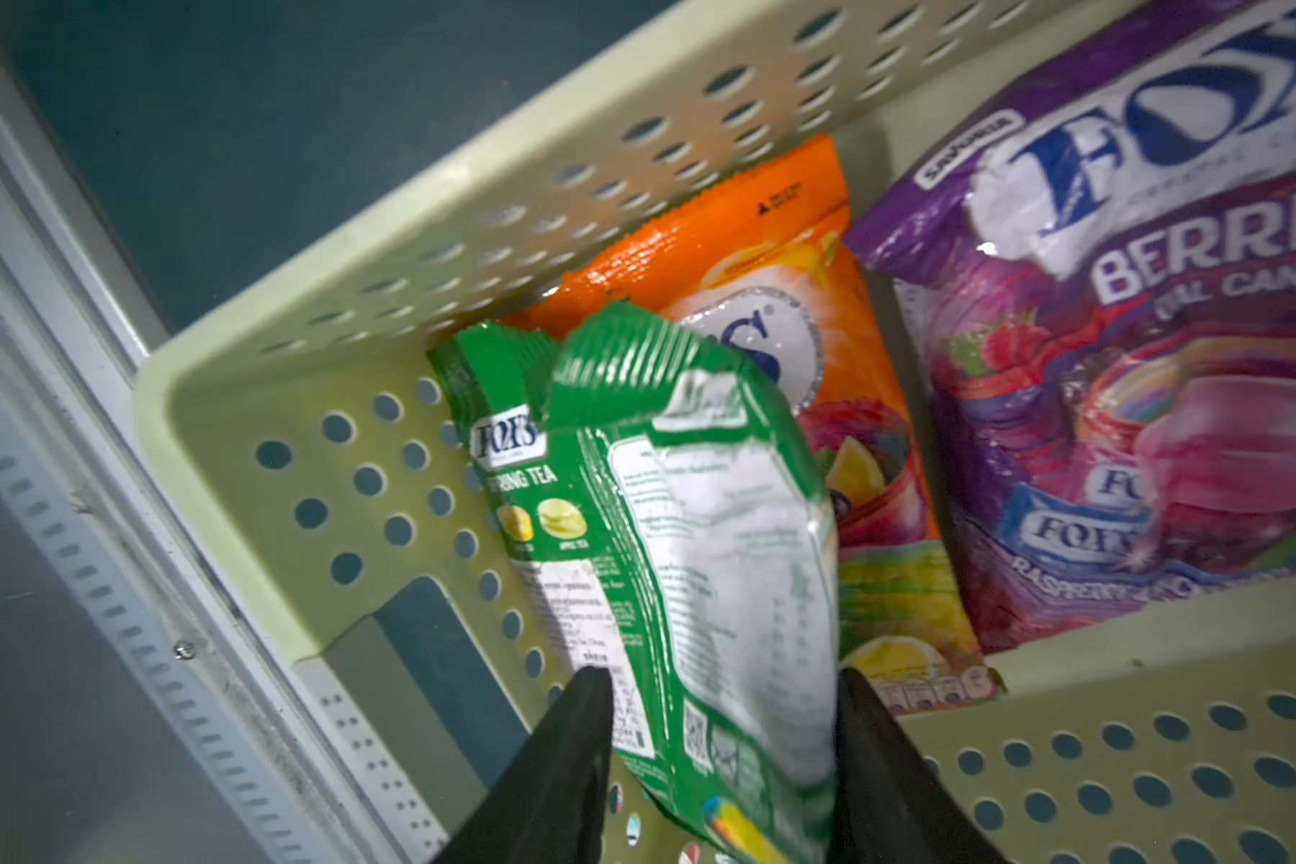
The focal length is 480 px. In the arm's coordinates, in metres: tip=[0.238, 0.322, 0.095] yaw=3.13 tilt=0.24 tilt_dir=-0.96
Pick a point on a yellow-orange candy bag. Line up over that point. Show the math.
Yellow-orange candy bag: at (741, 265)
Going straight down, the gripper lands at: (735, 548)
Gap right in the picture ≈ 0.000 m
Gap up in the picture ≈ 0.077 m
Picture right, in the arm's axes = (cos(yaw), sin(yaw)) = (cos(3.13), sin(3.13)) = (-1.000, 0.012)
Picture up, in the arm's axes = (-sin(yaw), cos(yaw)) = (-0.012, -1.000)
Move = gap right × picture right + gap up × picture up = 0.000 × (-1.000, 0.012) + 0.077 × (-0.012, -1.000) = (-0.001, -0.077) m
Target = tip + move = (0.238, 0.322) + (-0.001, -0.077) = (0.237, 0.245) m
Length of the move = √((-0.001)² + (-0.077)²) = 0.077 m
Already lined up (within 0.02 m)? 0.077 ≥ 0.02, so no
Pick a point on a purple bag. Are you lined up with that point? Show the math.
Purple bag: at (1130, 247)
Going straight down, the gripper lands at: (735, 548)
Gap right in the picture ≈ 0.085 m
Gap up in the picture ≈ 0.080 m
Picture right, in the arm's axes = (cos(yaw), sin(yaw)) = (cos(3.13), sin(3.13)) = (-1.000, 0.012)
Picture up, in the arm's axes = (-sin(yaw), cos(yaw)) = (-0.012, -1.000)
Move = gap right × picture right + gap up × picture up = 0.085 × (-1.000, 0.012) + 0.080 × (-0.012, -1.000) = (-0.086, -0.079) m
Target = tip + move = (0.238, 0.322) + (-0.086, -0.079) = (0.152, 0.243) m
Length of the move = √((-0.086)² + (-0.079)²) = 0.117 m
Lined up (within 0.02 m)? 0.117 ≥ 0.02, so no
